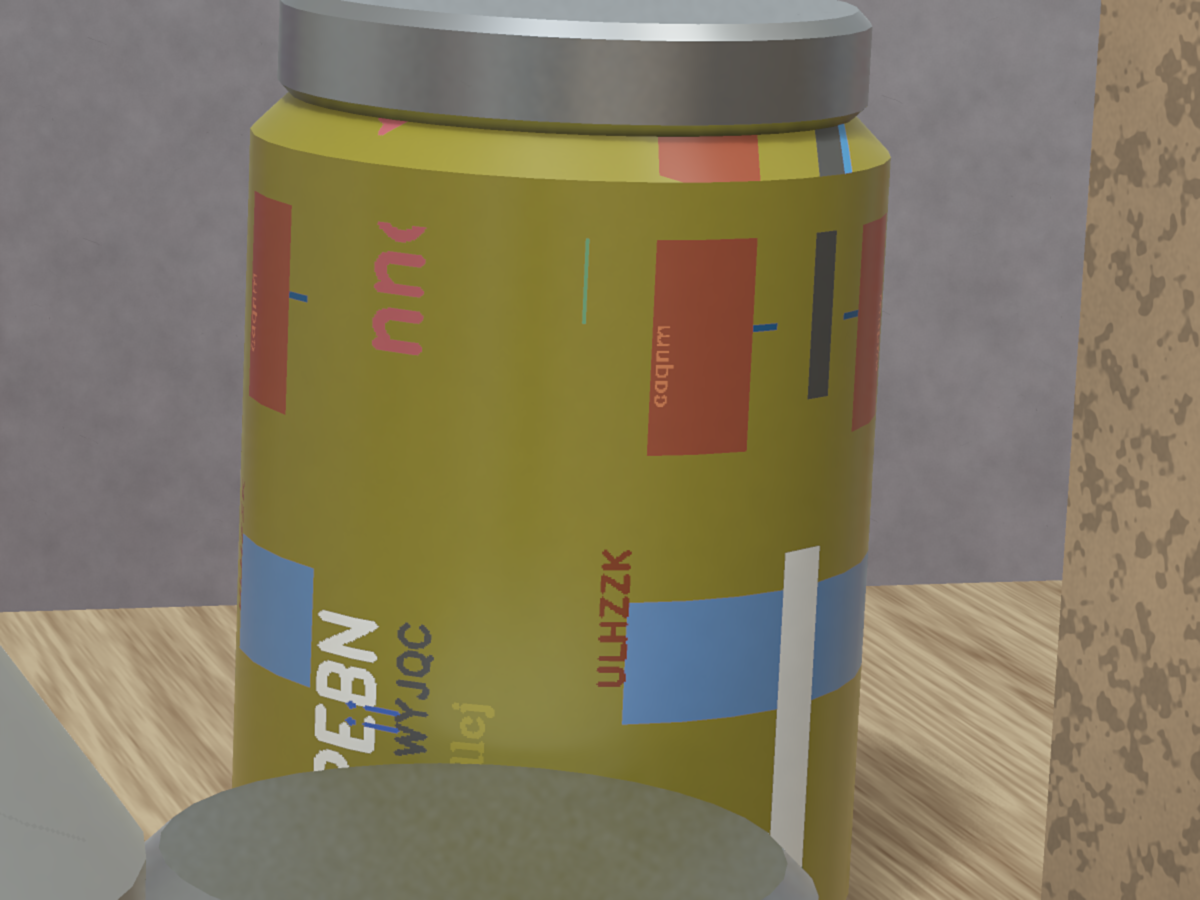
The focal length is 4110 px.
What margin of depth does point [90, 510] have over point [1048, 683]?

The extra depth of point [90, 510] over point [1048, 683] is 125.4 inches.

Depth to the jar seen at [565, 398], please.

From where the picture was taken, the jar seen at [565, 398] is about 21.1 inches away.

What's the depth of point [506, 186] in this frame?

Point [506, 186] has a depth from the camera of 20.9 inches.

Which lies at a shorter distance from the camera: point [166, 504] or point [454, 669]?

In the depth comparison of point [166, 504] and point [454, 669], the closer one is point [454, 669].

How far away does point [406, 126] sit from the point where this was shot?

From where the picture was taken, point [406, 126] is about 21.3 inches away.

